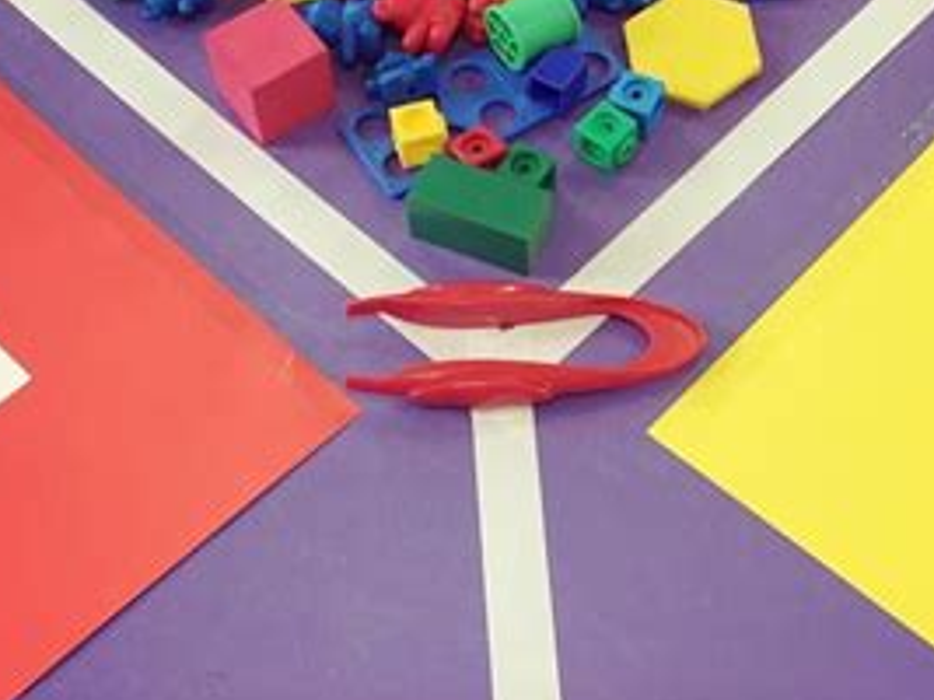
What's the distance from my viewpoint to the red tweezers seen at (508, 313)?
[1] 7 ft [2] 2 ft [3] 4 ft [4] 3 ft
3
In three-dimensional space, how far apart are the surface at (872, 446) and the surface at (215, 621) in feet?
1 ft
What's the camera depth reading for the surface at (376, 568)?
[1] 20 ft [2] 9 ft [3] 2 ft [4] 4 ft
4
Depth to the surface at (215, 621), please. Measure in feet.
4 ft
